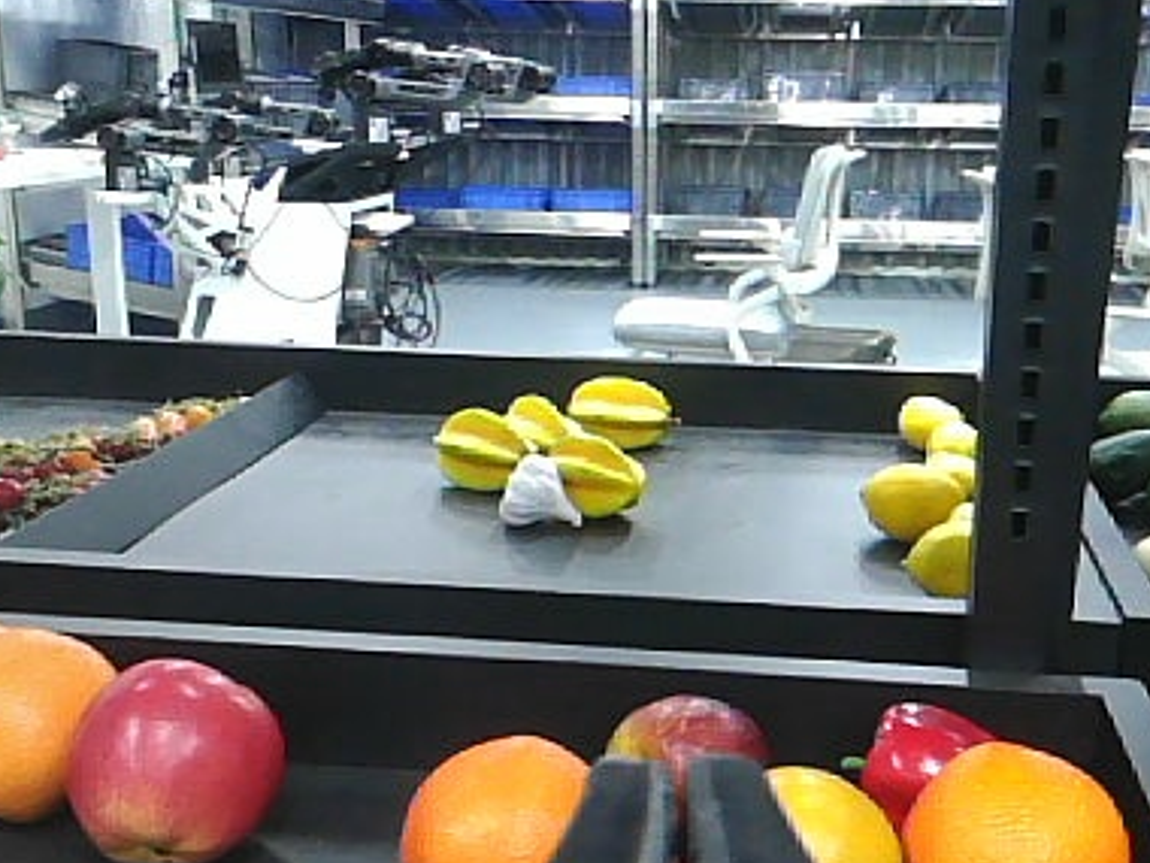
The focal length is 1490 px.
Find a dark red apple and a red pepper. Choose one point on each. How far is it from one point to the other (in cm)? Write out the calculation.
Dark red apple: at (180, 752), depth ≈ 67.3 cm
Red pepper: at (918, 737), depth ≈ 70.6 cm
Difference across the image ≈ 33.6 cm
Depth difference = 70.6 - 67.3 = 3.3 cm
Total distance = sqrt(difference across the image^2 + depth difference^2) = sqrt(33.6^2 + 3.3^2) = 33.8 cm
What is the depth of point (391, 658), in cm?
79.1
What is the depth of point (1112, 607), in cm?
88.1
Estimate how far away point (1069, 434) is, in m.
0.764
